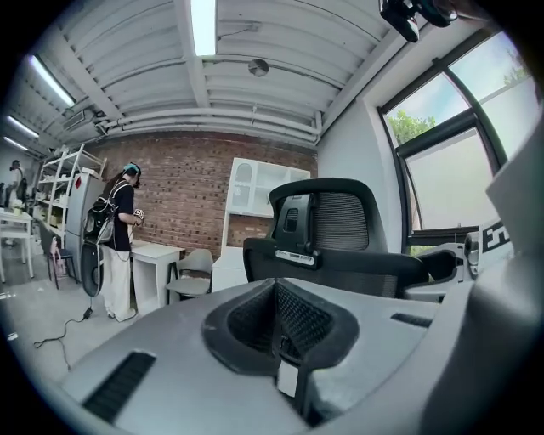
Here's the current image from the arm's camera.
Depth reading at the spot at pixel (171, 239)? Report lengths in mm. Roughly is fine. Leave out the unit. 1454
How far back from the lens is the spot at pixel (206, 228)? Report lengths in mm. Roughly is fine. Leave out the unit. 1578
Which is more close to camera, the spot at pixel (164, 260) or the spot at pixel (296, 204)? spot at pixel (296, 204)
Tell me the distance from the camera to the spot at pixel (213, 122). Report lengths in mm. Roughly is fine. Leave out the unit. 1576
I'd like to know which is nearer the camera: the spot at pixel (228, 263) or the spot at pixel (359, 186). spot at pixel (359, 186)
